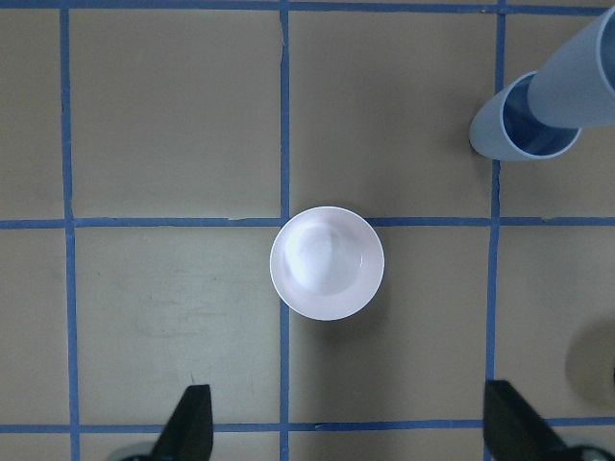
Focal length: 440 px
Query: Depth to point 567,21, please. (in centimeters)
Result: The camera is 49.8 centimeters from point 567,21.
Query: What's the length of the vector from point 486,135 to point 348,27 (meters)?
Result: Just about 0.193 meters.
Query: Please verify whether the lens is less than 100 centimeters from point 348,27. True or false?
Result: True
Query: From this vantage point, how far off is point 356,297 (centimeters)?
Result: Roughly 49.1 centimeters from the viewpoint.
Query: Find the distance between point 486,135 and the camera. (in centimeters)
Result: 44.3 centimeters or so.
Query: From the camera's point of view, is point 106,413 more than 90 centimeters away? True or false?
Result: False
